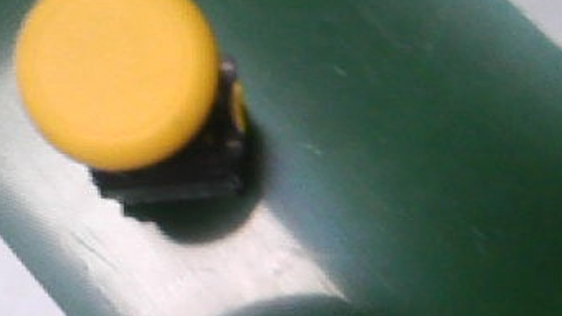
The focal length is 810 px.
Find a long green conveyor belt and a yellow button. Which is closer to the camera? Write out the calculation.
Long green conveyor belt: pixel (458, 202), depth ≈ 21.6 cm
Yellow button: pixel (116, 50), depth ≈ 14.2 cm
Compare the depths: 14.2 < 21.6
Closer to the camera: yellow button
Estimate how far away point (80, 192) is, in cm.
22.3
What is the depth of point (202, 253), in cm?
21.8
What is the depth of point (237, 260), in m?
0.218
